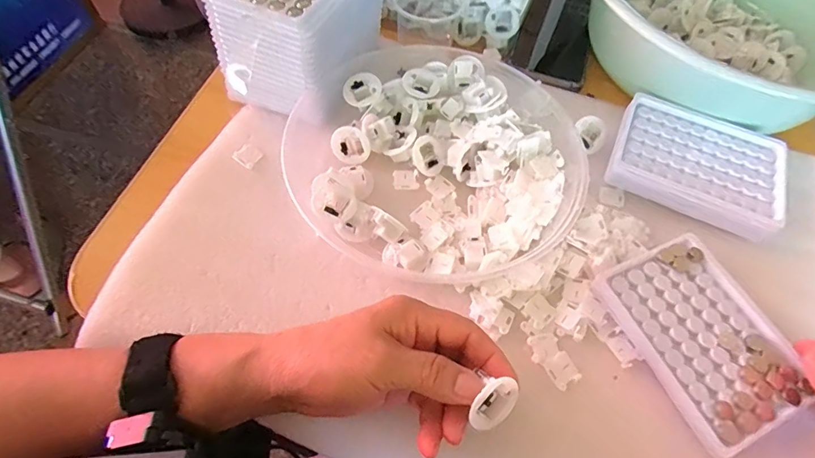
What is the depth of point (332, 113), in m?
0.350
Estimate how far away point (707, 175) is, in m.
0.373
